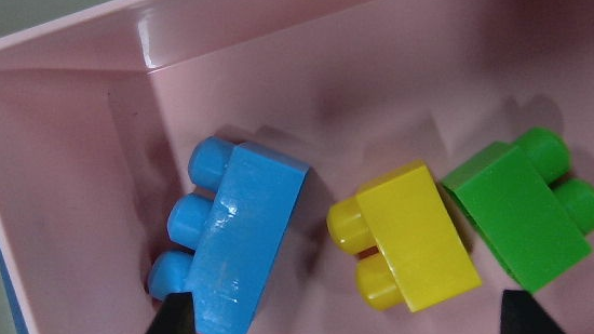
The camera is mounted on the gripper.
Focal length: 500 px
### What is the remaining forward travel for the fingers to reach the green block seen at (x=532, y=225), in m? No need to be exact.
0.08 metres.

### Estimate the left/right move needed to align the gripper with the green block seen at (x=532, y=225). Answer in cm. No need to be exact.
Right by 9 centimetres.

